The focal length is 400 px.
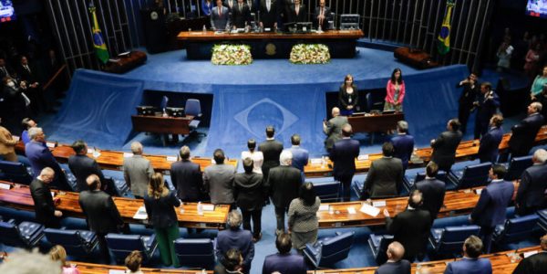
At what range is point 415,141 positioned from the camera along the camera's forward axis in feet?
32.6

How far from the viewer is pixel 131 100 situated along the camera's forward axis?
1057 cm

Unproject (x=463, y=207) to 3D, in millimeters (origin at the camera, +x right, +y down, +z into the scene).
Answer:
(2950, 1097, 6215)

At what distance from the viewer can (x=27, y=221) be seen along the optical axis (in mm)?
6707

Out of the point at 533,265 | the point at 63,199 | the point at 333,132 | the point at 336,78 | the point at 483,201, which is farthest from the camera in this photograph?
the point at 336,78

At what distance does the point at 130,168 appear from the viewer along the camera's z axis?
629 centimetres

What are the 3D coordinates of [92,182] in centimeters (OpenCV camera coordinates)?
(-229, 57, 507)

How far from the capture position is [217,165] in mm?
5969

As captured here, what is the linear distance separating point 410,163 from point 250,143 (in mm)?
3344

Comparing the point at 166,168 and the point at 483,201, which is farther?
the point at 166,168

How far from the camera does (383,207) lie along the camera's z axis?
20.1ft

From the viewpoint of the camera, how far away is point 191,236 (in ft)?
22.0

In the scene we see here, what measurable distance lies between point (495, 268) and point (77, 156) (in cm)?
610

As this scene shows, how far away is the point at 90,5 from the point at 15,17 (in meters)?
2.13

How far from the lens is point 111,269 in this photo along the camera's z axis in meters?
5.14

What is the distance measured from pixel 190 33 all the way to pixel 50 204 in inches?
357

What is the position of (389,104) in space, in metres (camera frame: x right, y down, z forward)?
(2.86, -0.79, 9.84)

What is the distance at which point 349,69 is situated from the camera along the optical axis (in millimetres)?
12672

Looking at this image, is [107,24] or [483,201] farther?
[107,24]

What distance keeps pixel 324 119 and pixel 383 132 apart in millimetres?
1691

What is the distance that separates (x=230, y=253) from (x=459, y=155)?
5.79 meters

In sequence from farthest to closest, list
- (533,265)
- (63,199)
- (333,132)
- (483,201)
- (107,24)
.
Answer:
(107,24) > (333,132) > (63,199) > (483,201) > (533,265)
